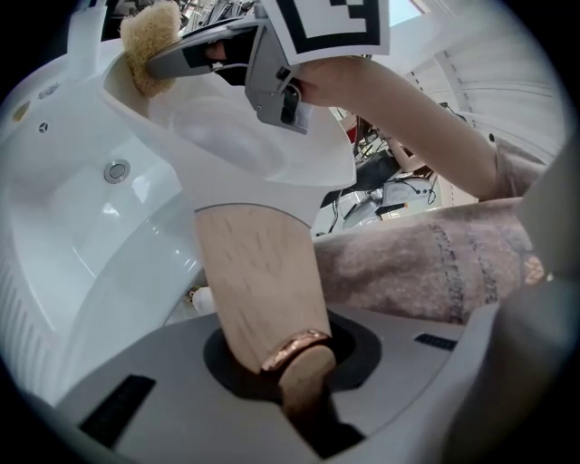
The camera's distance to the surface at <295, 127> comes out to 127 millimeters.
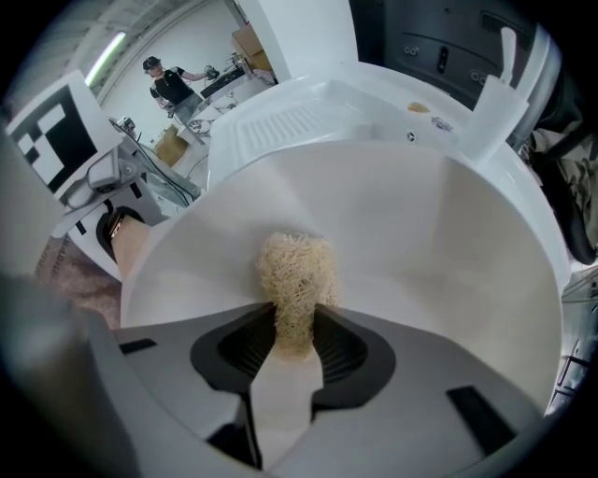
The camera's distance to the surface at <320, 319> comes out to 90 millimeters.
